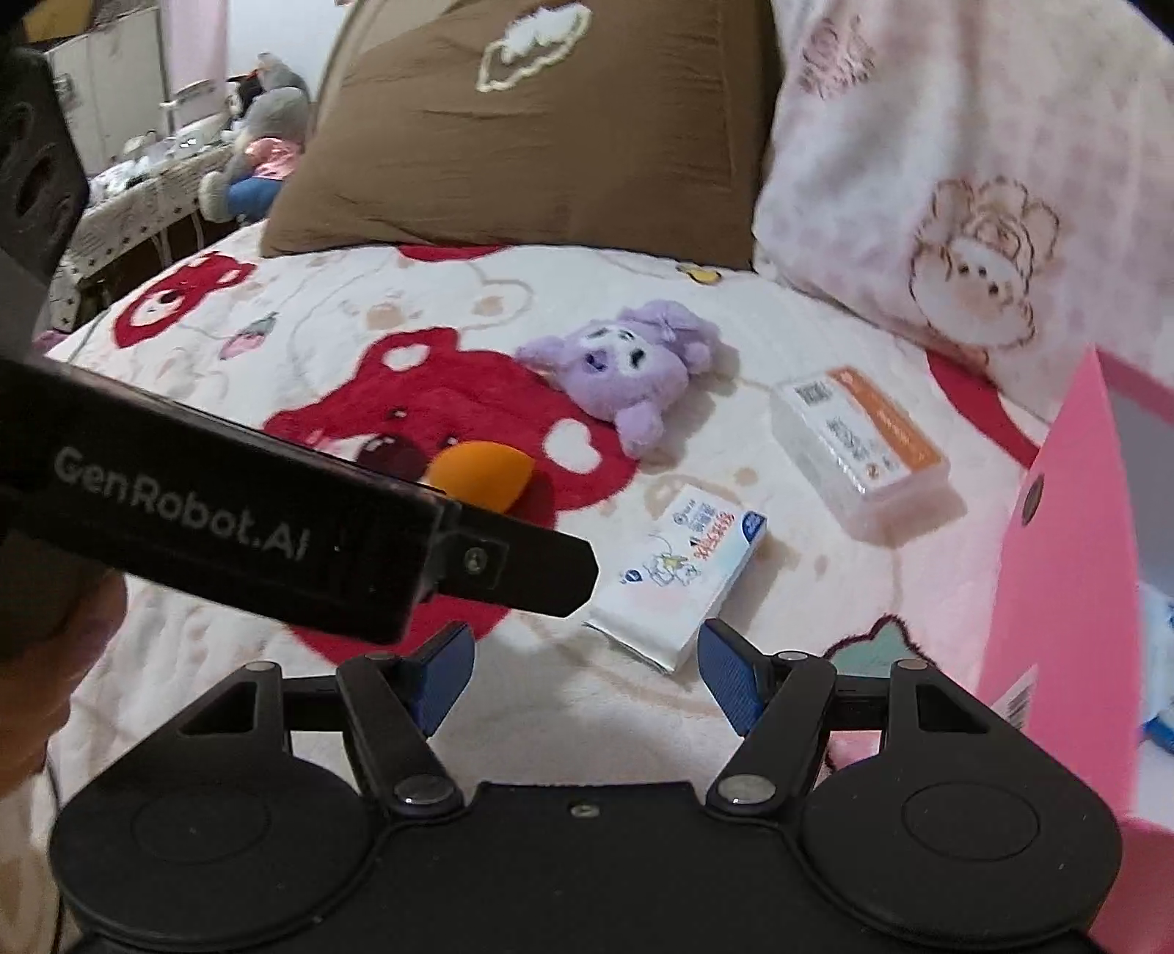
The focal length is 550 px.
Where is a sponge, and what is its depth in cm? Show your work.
Location: (481, 474)
Opposite edges: (435, 457), (526, 488)
Apparent size = √((526 - 435)² + (488 - 457)²) = 96 px
Physical size ≈ 4.6 cm
Distance = focal length · physical size / apparent size = 550 · 4.6 / 96 = 26.4 cm
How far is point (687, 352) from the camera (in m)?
0.30
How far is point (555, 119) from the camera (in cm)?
38.4
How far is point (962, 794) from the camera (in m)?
0.05
